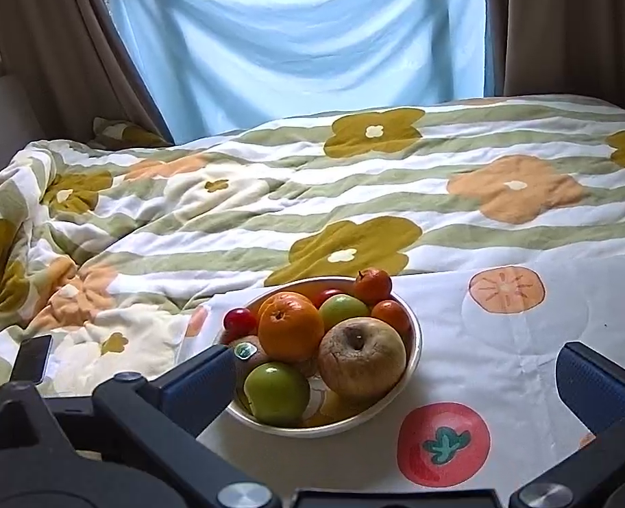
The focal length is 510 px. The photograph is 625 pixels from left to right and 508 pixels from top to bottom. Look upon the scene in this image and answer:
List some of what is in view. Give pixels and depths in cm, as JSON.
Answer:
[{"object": "fruit-print cloth", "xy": [576, 327], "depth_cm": 45.5}]

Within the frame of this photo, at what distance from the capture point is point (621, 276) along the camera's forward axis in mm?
495

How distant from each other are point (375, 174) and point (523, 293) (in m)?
0.709

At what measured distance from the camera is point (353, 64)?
1.687m

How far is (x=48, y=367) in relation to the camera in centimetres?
83.7

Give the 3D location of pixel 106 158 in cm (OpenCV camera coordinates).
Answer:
(-65.8, -29.1, 150.6)

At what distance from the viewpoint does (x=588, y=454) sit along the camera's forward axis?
0.217ft

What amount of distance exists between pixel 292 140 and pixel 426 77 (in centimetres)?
60.7

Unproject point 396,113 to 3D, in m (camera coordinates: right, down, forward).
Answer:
(0.232, -0.398, 1.398)

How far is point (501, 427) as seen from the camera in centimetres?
38.7

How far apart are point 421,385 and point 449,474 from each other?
9.6cm

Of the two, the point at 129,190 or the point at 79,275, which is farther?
the point at 129,190

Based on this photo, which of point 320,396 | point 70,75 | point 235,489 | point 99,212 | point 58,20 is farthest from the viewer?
point 70,75

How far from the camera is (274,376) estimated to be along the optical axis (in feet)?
1.359

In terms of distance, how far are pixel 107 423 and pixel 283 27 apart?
174.3cm

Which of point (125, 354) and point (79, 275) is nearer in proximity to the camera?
point (125, 354)

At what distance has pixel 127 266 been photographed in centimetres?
109.1

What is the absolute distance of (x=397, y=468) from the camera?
0.379 m
